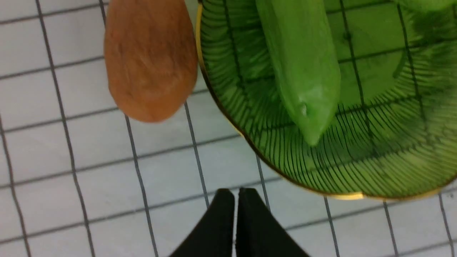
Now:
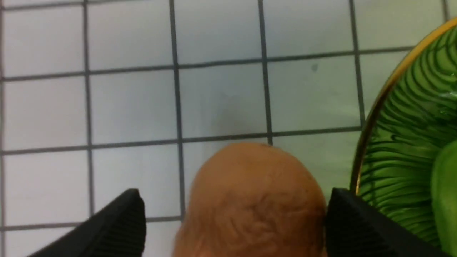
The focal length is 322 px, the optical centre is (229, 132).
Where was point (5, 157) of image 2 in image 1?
out of view
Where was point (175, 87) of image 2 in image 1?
out of view
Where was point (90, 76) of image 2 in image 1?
out of view
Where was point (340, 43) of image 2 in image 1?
out of view
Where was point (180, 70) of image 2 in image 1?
out of view
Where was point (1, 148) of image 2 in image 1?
out of view
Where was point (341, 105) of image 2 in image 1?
out of view
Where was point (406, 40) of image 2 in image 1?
out of view
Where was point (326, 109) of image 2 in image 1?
out of view
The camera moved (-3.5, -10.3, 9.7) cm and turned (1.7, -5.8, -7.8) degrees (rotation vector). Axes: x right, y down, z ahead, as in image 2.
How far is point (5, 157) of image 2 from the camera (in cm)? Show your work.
In image 1: out of view, so can't triangulate
Depth by eye: about 17.3 cm
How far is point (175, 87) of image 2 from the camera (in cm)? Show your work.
In image 1: out of view, so can't triangulate
Depth by eye: about 17.3 cm
